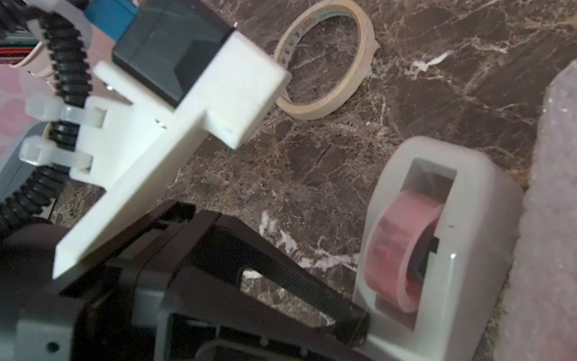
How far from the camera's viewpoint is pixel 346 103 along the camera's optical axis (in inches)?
11.04

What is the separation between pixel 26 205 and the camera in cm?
15.5

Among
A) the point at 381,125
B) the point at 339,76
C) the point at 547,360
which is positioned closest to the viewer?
the point at 547,360

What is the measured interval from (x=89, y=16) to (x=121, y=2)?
0.010m

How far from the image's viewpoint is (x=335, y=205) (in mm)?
260

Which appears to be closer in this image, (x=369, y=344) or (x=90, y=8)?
(x=90, y=8)

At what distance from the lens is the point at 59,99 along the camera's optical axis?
14.8cm

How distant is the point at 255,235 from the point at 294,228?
9.3 centimetres

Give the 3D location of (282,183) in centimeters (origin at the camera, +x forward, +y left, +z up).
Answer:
(29.9, 0.1, -0.2)

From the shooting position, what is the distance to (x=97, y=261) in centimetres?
14.0

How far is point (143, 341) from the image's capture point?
135mm

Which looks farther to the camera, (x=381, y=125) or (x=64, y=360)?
(x=381, y=125)

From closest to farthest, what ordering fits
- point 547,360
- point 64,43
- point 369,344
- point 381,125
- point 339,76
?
1. point 547,360
2. point 64,43
3. point 369,344
4. point 381,125
5. point 339,76

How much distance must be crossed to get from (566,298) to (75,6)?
0.176m

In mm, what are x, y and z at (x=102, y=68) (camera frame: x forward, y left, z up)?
(137, 53, 32)

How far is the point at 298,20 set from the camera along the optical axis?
33.0cm

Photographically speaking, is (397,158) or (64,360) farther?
(397,158)

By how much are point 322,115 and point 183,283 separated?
0.583 ft

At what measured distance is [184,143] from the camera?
0.460 feet

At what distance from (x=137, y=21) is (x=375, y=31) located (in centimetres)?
19.0

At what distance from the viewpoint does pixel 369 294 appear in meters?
0.181

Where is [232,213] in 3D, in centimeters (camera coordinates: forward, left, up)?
(32.6, 3.8, -2.3)

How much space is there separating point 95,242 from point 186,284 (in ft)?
0.097
